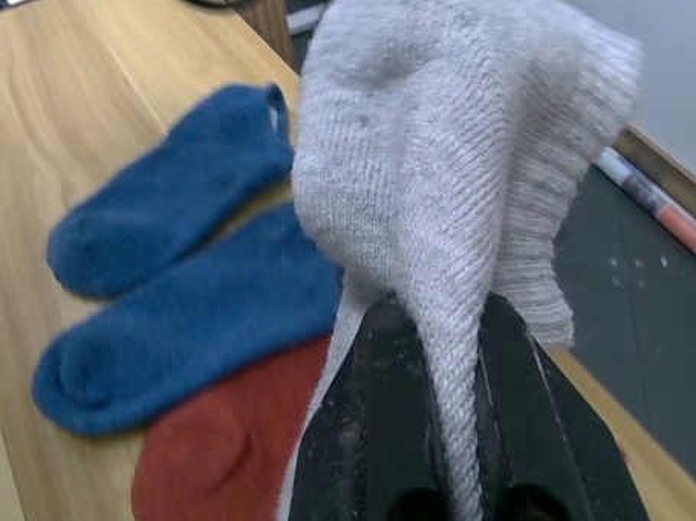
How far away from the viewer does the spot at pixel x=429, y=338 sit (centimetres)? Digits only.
7

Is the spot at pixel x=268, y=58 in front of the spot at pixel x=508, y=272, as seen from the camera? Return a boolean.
false

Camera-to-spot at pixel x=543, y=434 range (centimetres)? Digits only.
6

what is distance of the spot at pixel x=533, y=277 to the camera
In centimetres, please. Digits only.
10

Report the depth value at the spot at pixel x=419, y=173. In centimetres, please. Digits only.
9

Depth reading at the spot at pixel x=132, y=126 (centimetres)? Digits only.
41

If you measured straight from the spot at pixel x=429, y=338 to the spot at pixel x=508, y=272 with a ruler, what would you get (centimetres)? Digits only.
3

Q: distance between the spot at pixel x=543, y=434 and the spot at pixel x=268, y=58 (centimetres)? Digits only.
41

